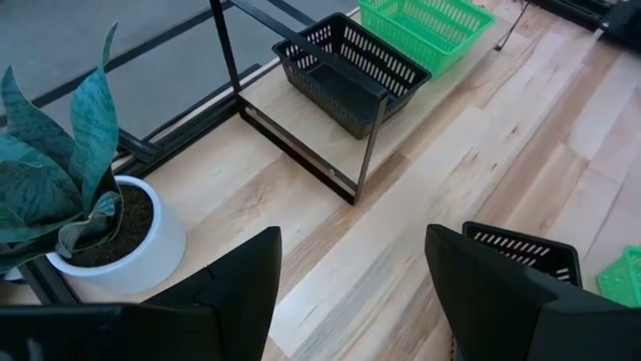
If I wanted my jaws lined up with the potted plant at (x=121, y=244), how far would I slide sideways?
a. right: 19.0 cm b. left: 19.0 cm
b
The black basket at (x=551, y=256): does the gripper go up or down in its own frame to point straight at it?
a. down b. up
a
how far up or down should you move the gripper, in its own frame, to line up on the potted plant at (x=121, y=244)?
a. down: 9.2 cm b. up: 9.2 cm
a
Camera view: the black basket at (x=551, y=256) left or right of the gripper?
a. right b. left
a
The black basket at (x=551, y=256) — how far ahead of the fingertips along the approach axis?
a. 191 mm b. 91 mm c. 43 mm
a
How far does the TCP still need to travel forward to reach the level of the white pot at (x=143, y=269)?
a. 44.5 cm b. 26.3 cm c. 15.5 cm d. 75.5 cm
c
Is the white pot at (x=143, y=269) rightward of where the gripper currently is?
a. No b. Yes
a
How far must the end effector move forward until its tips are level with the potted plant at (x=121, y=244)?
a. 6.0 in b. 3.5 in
a
